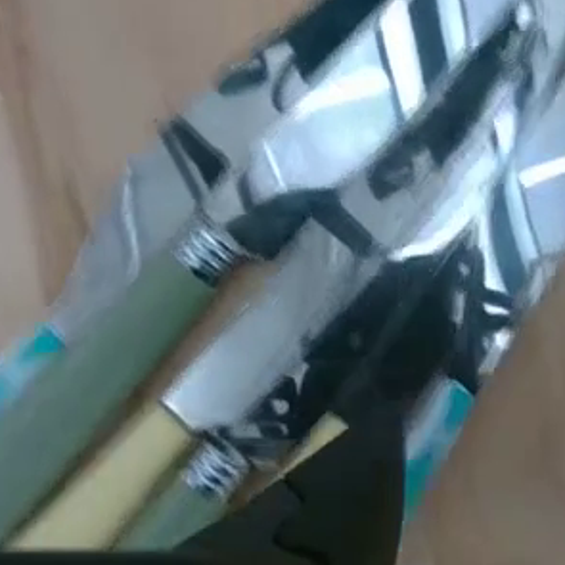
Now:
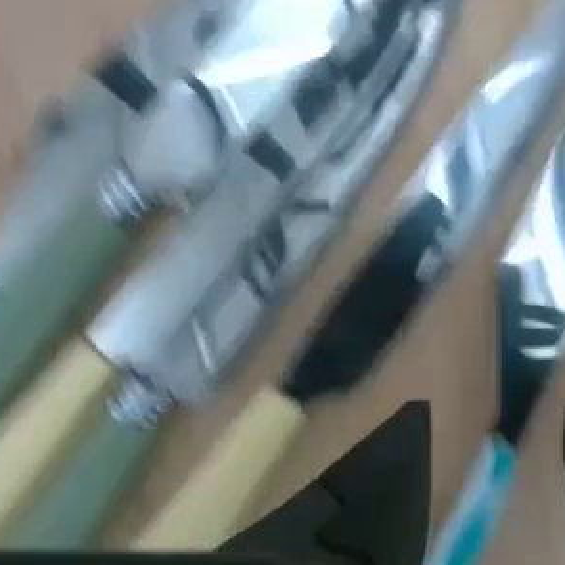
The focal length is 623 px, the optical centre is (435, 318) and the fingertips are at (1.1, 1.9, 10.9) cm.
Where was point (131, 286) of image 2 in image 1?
[207, 345]
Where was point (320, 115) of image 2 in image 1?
[394, 192]
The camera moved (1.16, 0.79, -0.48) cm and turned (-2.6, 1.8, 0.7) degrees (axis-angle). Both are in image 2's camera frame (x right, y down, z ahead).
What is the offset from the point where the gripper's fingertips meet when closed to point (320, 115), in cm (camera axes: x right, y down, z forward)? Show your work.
In image 1: (394, 192)
Lens distortion: small
Corrected for the turn = (394, 192) rotated by (2.6, -1.8, -0.7) degrees = (372, 163)
Parallax in x = 372 − 320 = 52 px
Pixels from centre = 372 − 435 = -63 px
Depth = (focal length × move right − pixels from centre × move ahead) ÷ parallax = (623 × 1.16 − (-63) × (-0.48)) ÷ 52 = (722.68 − 30.24) ÷ 52 = 692.44 ÷ 52 = 13.3 cm
Right of the camera = (x − centre x) × depth ÷ focal length = (320 − 435) × 13.3 ÷ 623 = -2.5 cm
Down from the camera = (y − centre y) × depth ÷ focal length = (115 − 318) × 13.3 ÷ 623 = -4.3 cm
Offset = (right, down, depth) − fingertips = (-2.5, -4.3, 13.3) − (1.1, 1.9, 10.9) = (-3.6, -6.2, 2.4) cm
Between the fingers? no
